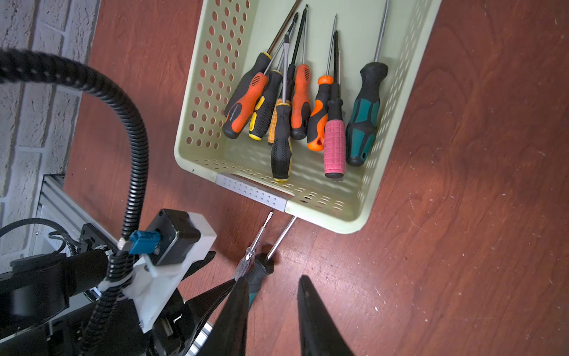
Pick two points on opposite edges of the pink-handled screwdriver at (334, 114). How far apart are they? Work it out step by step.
Physical size ≈ 16.7 cm
Edge pixels: (334, 32), (334, 179)
Size in the image = 179 - 32 = 147 px
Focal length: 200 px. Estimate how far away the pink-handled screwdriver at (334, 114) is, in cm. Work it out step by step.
Depth = focal length * physical size / size in the image = 200 * 16.7 / 147 = 22.7 cm
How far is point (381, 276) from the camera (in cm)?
22.5
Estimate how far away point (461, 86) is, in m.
0.20
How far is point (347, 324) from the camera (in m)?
0.24
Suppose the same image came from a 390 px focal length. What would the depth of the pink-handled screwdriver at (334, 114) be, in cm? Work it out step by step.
Depth = focal length * physical size / size in the image = 390 * 16.7 / 147 = 44.3 cm
